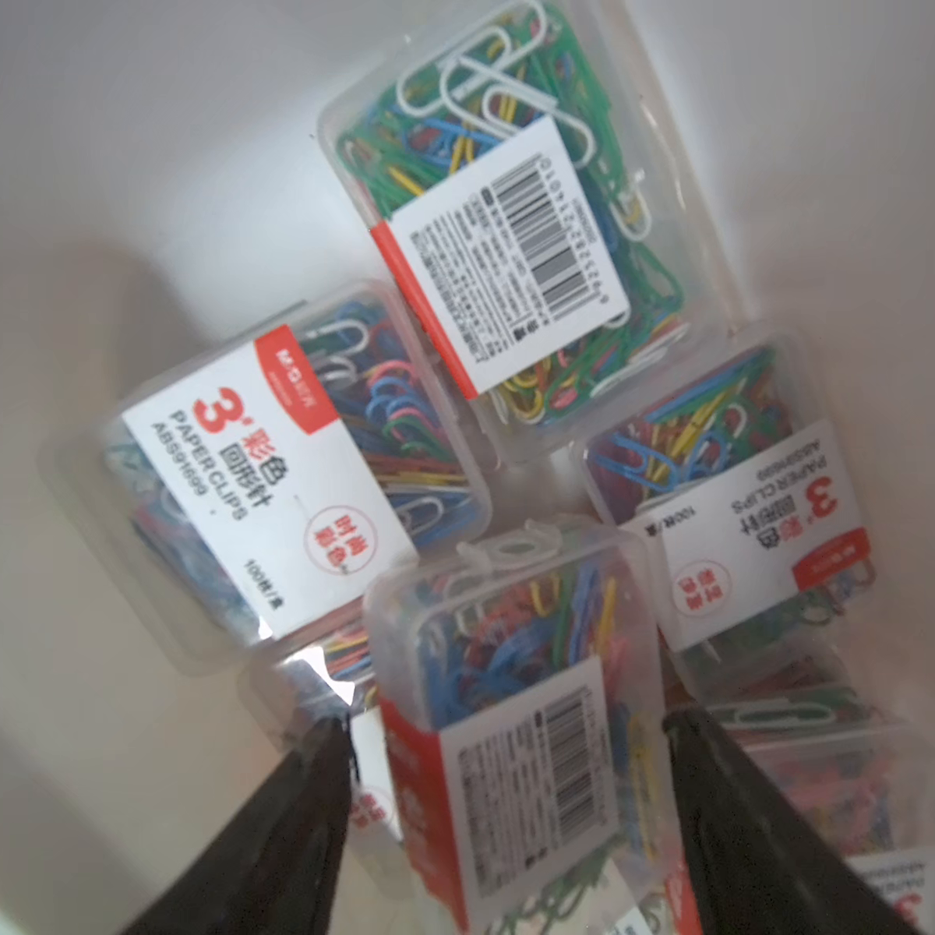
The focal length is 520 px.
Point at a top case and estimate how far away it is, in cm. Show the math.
Position in the image: (523, 647)
Endpoints: (386, 758), (662, 721)
Span in the image = √((662 - 386)² + (758 - 721)²) = 278 px
Actual span ≈ 5.2 cm
Depth = focal length × actual span / span in the image = 520 × 5.2 / 278 = 9.7 cm
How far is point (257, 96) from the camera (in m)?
0.107
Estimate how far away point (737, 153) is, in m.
0.103
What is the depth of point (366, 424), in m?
0.100
